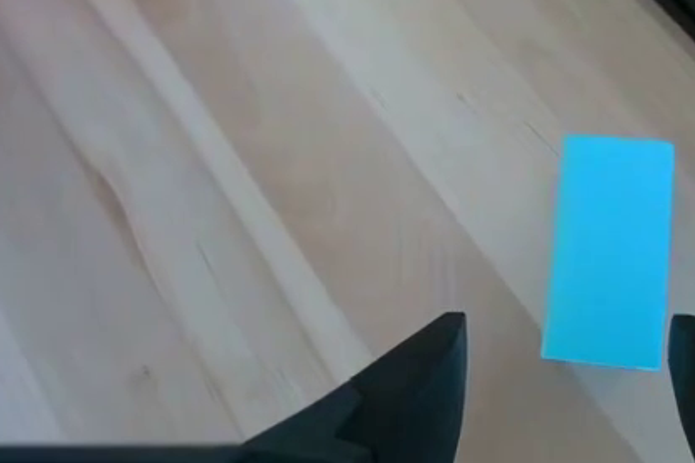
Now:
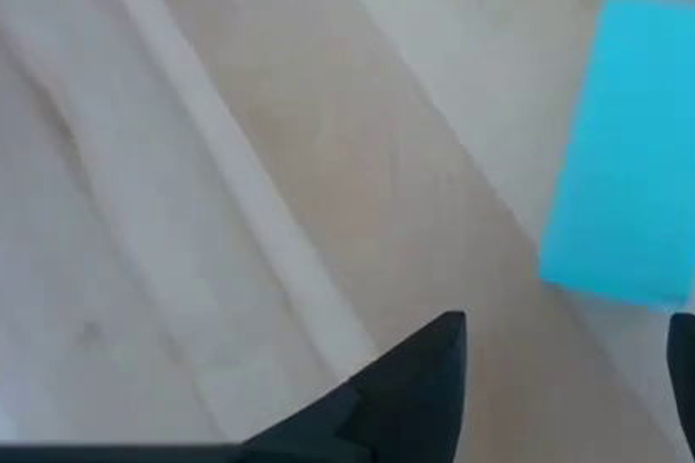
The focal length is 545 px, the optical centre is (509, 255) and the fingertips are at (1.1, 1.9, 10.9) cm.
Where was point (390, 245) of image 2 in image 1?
[405, 312]
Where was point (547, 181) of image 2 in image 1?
[535, 262]
